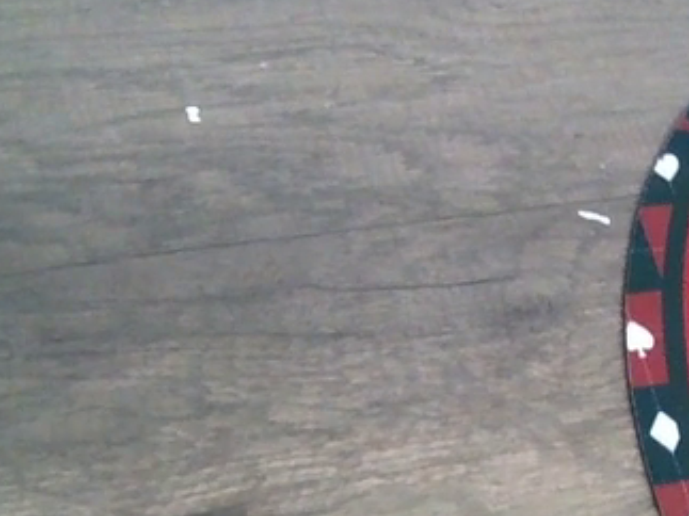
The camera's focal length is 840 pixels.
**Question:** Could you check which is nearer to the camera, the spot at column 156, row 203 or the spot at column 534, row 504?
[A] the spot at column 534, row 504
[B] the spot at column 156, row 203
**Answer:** [A] the spot at column 534, row 504

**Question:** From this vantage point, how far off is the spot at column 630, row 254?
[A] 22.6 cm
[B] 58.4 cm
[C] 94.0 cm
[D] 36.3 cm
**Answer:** [D] 36.3 cm

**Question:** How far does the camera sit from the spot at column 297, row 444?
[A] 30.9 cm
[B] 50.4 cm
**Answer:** [A] 30.9 cm

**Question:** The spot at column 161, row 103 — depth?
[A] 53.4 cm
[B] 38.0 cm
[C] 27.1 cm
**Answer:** [B] 38.0 cm

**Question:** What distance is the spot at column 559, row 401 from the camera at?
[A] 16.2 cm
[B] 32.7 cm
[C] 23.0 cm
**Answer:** [B] 32.7 cm

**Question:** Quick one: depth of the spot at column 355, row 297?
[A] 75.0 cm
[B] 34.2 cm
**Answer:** [B] 34.2 cm

